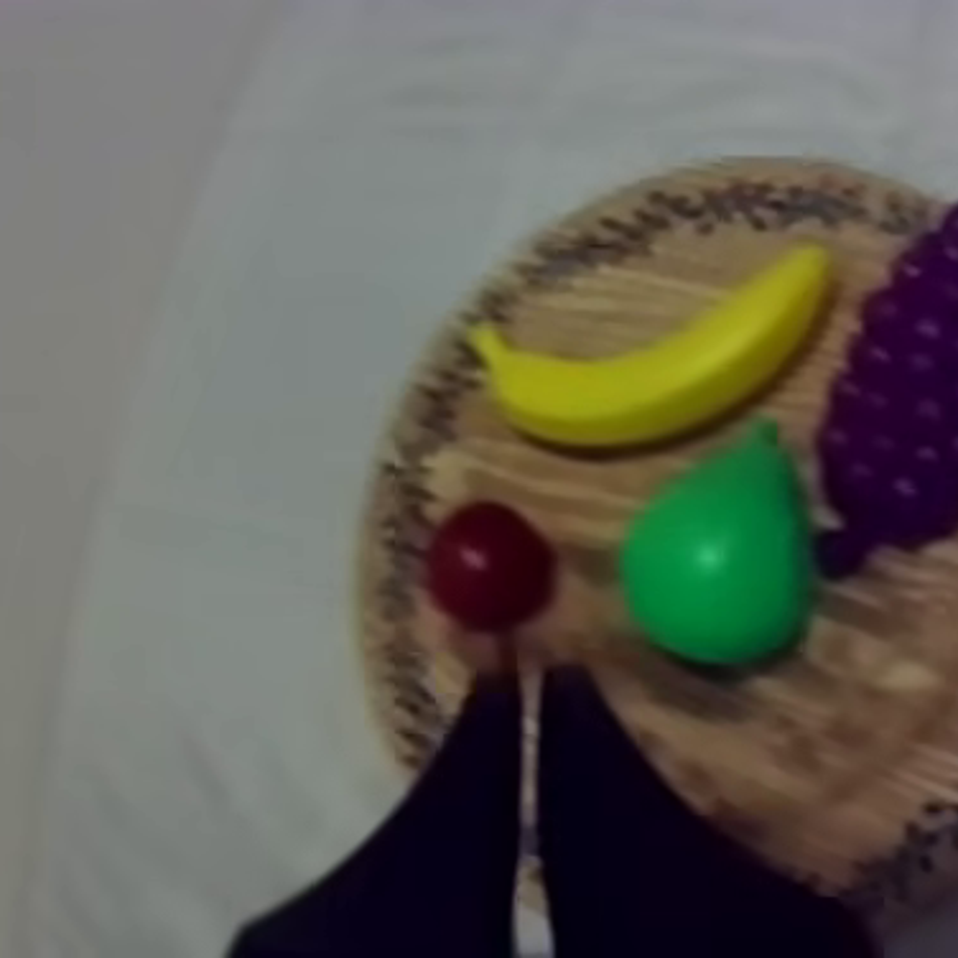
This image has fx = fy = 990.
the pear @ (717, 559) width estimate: 7 cm
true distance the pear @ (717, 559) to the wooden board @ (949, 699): 10 cm
